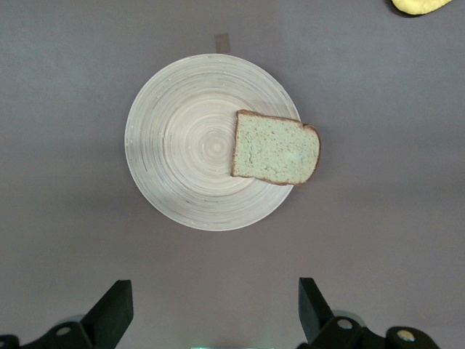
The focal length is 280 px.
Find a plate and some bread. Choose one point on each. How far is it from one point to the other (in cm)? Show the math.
Plate: at (182, 119), depth ≈ 49.0 cm
Bread: at (277, 149), depth ≈ 46.5 cm
Offset in the image plane ≈ 17.1 cm
Depth offset = 49.0 - 46.5 = 2.5 cm
Distance = sqrt(offset in the image plane^2 + depth offset^2) = sqrt(17.1^2 + 2.5^2) = 17.3 cm
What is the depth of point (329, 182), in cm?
52.5
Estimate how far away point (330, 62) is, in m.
0.467
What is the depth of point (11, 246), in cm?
57.9
